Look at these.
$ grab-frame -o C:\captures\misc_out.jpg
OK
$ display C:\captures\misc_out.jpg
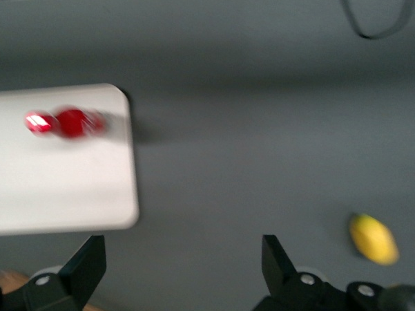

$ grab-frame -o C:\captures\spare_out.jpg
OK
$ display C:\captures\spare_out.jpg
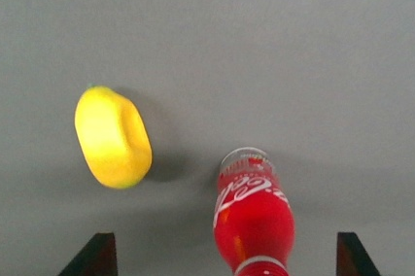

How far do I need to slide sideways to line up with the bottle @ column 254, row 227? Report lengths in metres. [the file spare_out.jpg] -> 0.014 to the right
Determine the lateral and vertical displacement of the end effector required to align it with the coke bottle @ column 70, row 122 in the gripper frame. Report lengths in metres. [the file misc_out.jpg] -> 0.153 to the left and 0.063 up
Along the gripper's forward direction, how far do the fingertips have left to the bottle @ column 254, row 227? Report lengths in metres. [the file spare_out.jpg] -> 0.043
